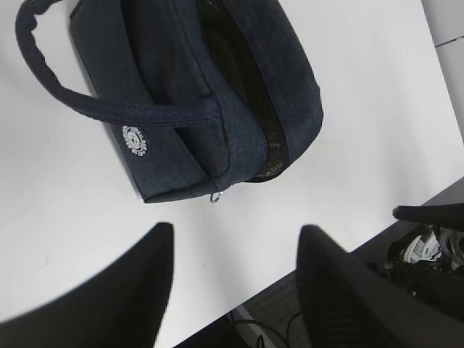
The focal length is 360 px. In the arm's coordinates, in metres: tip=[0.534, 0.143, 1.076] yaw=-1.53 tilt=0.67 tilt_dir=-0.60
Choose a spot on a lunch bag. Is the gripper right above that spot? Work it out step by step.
Lunch bag: at (208, 101)
Where the gripper would land: (112, 226)
Offset right in the picture ≈ 0.029 m
Offset up in the picture ≈ 0.090 m
Picture right, in the arm's axes = (cos(yaw), sin(yaw)) = (cos(-1.53), sin(-1.53)) = (0.041, -0.999)
Picture up, in the arm's axes = (-sin(yaw), cos(yaw)) = (0.999, 0.041)
Move = offset right × picture right + offset up × picture up = 0.029 × (0.041, -0.999) + 0.090 × (0.999, 0.041) = (0.091, -0.025) m
Goal = tip + move = (0.534, 0.143) + (0.091, -0.025) = (0.625, 0.118) m
Length of the move = √(0.091² + (-0.025)²) = 0.094 m
Lined up (within 0.02 m)? 0.094 ≥ 0.02, so no
